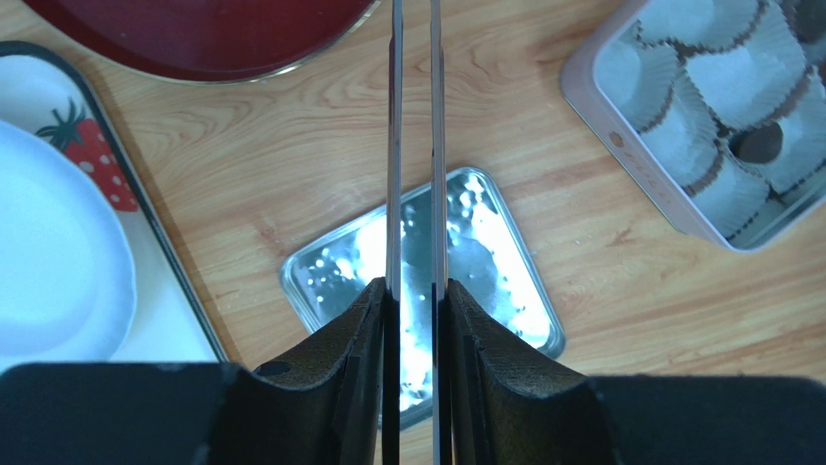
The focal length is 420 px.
Query: Please report the distance between the lens and the white plate at (67, 265).
[a] 0.154 m
[b] 0.317 m
Result: b
Query: how far in front of the tool tip is the red plate at (199, 41), along the approach
[a] 0.208 m
[b] 0.331 m
[c] 0.130 m
Result: a
Query: For the next grasp on the white plate at (67, 265), shift left or shift right?
[a] right
[b] left
Result: b
Query: Is the red plate at (199, 41) to the gripper's left or to its right?
[a] right
[b] left
Result: b
